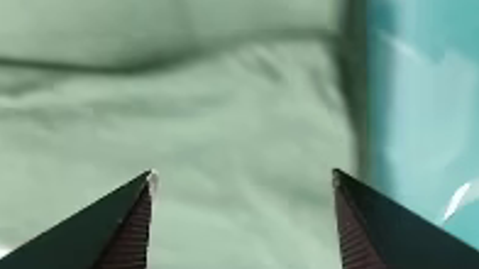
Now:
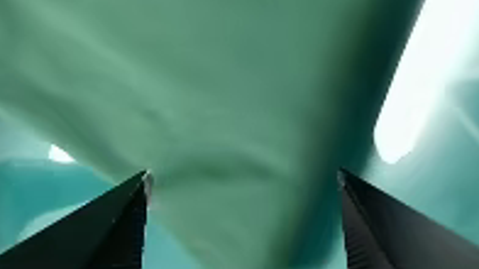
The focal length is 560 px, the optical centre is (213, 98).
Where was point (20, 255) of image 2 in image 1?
on the gripper
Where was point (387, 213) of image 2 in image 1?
on the gripper
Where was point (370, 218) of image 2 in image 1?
on the gripper
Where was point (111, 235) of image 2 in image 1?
on the gripper
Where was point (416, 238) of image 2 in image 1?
on the gripper
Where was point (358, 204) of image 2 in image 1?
on the gripper
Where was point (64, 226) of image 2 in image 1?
on the gripper
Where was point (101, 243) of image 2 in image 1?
on the gripper
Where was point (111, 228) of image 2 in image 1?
on the gripper
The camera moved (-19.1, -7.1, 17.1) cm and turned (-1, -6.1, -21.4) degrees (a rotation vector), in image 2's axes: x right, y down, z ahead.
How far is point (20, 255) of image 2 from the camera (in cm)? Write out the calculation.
In image 1: it moves with the camera, so can't triangulate
Depth: about 11.3 cm
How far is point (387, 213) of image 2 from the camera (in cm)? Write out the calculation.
In image 1: it moves with the camera, so can't triangulate
Depth: about 13.2 cm
